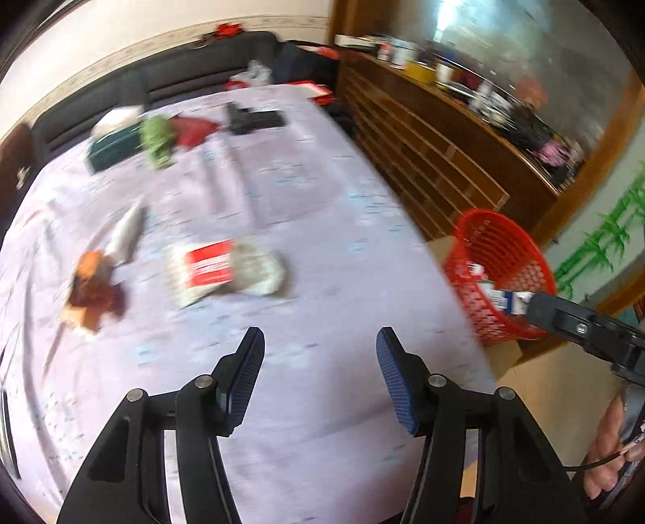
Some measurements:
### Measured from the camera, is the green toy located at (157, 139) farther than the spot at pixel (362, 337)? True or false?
true

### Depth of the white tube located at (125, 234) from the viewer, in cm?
23.8 centimetres

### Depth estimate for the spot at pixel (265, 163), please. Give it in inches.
14.0 inches

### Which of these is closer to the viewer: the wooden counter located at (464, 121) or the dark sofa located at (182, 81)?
the wooden counter

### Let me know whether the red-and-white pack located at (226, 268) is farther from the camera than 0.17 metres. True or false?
true

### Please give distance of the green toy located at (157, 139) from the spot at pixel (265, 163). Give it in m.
0.218 metres

